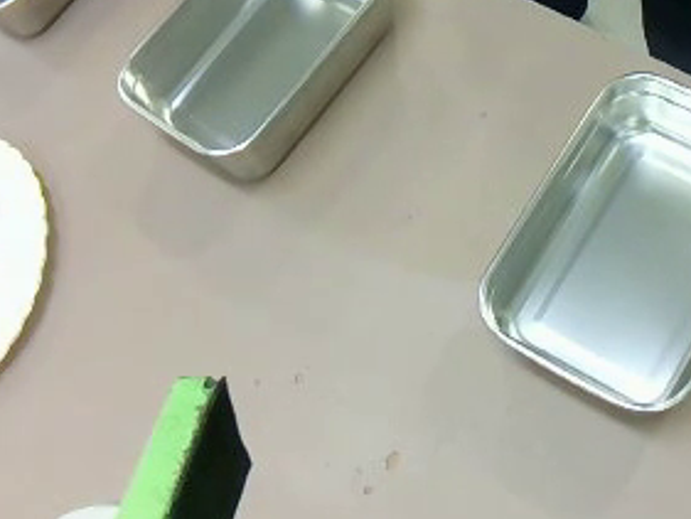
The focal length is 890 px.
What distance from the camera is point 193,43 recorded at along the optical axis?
631 millimetres

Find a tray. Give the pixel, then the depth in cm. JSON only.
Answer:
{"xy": [640, 239], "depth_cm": 51.3}

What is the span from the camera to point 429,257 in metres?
0.546

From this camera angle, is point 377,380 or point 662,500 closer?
point 662,500

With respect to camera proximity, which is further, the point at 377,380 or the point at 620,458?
the point at 377,380

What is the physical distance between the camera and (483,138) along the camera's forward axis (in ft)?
1.853

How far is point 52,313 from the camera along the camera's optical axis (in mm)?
604

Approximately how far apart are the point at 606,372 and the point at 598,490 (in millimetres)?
69

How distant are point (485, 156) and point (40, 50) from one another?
390 millimetres

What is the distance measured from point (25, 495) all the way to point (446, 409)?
11.33 inches

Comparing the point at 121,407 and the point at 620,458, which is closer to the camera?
the point at 620,458

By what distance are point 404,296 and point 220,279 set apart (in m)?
0.124

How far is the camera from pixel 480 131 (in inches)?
22.32

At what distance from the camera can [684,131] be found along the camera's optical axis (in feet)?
1.662

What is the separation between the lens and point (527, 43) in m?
0.583

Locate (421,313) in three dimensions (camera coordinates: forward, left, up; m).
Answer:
(0.534, -0.045, -0.033)

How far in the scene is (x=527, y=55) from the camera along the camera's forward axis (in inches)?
22.77

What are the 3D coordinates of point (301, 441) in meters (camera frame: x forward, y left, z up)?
(0.525, 0.028, -0.109)
